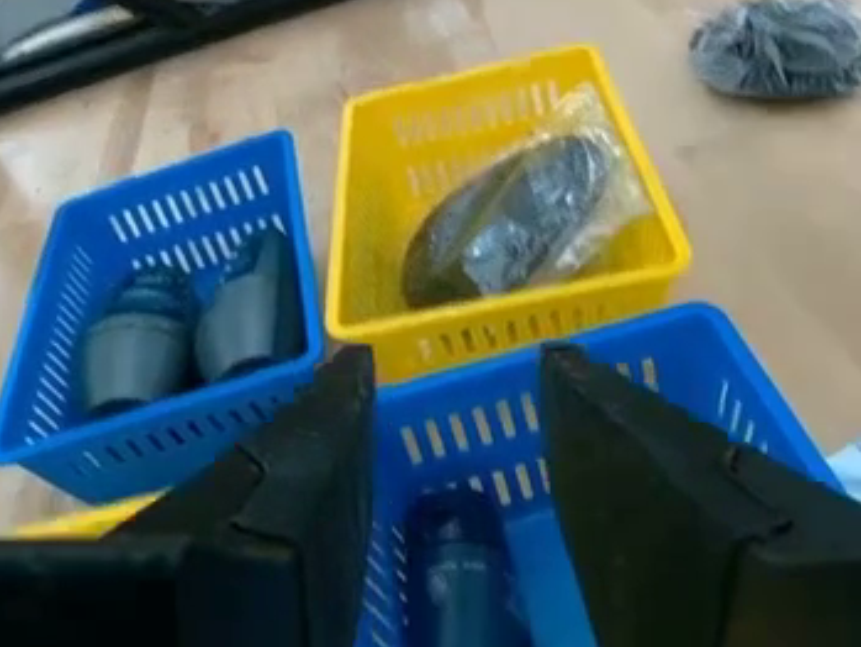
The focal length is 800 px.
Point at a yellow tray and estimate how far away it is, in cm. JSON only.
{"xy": [430, 127], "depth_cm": 36.5}
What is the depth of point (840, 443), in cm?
23.6
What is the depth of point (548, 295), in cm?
23.5
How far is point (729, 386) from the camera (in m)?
0.21
